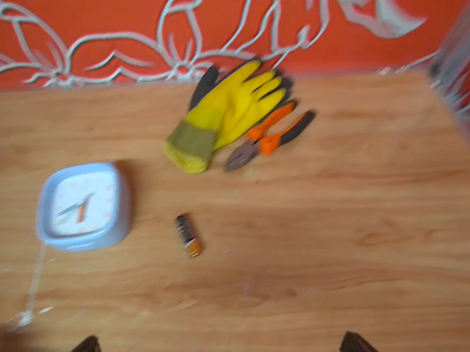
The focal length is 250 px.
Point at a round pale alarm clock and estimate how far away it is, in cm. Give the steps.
Location: (83, 219)
Edge pixels: (82, 165), (84, 250)
Size in pixels = sqrt((84 - 82)^2 + (250 - 165)^2) = 85 px
Actual size ≈ 10.0 cm
Depth = focal length * actual size / size in pixels = 250 * 10.0 / 85 = 29.4 cm
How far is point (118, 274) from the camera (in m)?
0.28
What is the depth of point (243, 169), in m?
0.35
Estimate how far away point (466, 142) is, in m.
0.35
